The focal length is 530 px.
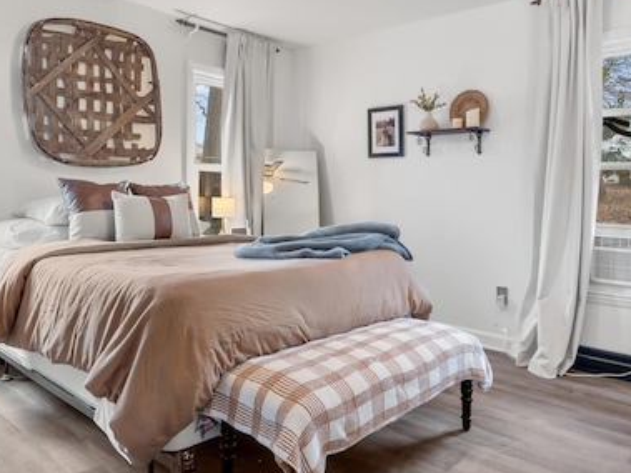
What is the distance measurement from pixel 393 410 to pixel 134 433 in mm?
961

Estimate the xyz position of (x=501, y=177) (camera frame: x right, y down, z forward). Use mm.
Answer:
(1375, -448, 3955)

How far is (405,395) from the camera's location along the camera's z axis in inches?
85.7

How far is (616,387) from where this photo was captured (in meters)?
3.33

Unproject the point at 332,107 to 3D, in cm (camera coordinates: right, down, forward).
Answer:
(15, -123, 494)

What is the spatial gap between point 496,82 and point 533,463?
2662 mm

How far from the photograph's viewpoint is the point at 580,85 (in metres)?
3.42

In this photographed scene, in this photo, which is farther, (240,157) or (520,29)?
(240,157)

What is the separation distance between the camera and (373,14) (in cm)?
412

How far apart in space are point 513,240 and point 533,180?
0.47 meters

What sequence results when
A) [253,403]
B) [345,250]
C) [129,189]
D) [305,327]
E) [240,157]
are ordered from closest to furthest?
[253,403] → [305,327] → [345,250] → [129,189] → [240,157]

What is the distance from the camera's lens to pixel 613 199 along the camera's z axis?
143 inches

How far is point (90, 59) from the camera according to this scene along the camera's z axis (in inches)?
143

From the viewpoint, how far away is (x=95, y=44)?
3637 mm

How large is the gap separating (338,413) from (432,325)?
0.91 meters

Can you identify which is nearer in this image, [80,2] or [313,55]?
[80,2]

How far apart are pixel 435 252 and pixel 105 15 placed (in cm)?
310

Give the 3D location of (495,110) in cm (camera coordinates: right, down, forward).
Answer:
(134, -95, 396)

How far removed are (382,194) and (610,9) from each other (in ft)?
6.98

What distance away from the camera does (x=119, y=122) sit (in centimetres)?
379

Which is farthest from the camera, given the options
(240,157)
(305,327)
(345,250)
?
(240,157)

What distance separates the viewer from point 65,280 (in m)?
2.36
